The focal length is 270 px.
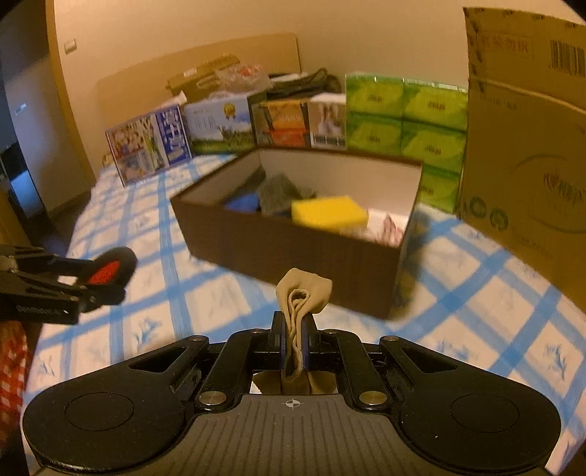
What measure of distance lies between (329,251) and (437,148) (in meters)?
0.34

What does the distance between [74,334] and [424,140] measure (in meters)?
0.72

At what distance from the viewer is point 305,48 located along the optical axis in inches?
56.78

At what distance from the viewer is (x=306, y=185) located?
54.6 centimetres

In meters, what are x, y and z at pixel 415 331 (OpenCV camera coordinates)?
(0.147, 0.094, 0.296)

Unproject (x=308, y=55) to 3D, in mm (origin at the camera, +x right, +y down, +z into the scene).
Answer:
(107, -1287, 1451)

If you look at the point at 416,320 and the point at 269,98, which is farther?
the point at 269,98

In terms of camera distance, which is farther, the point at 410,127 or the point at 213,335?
the point at 410,127

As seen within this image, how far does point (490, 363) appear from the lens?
238 millimetres

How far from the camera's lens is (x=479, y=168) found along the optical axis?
37.2cm

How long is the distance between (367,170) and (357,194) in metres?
0.06

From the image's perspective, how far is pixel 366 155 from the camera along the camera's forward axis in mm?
447

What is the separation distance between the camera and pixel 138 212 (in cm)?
64.1

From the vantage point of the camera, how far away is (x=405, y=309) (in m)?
0.32

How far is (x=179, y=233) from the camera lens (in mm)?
530

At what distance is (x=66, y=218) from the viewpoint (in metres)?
2.07

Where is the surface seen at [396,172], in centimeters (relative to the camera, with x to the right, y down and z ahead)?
(17.8, -13.8, 43.3)

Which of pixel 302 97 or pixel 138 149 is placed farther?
pixel 302 97

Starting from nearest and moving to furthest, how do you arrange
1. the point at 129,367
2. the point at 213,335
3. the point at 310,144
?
the point at 129,367 < the point at 213,335 < the point at 310,144

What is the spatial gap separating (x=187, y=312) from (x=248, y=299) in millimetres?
91

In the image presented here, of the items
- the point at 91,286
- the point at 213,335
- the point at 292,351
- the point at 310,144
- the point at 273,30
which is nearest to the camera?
the point at 292,351

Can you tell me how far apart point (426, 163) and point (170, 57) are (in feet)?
5.11

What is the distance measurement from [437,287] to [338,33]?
147.3cm
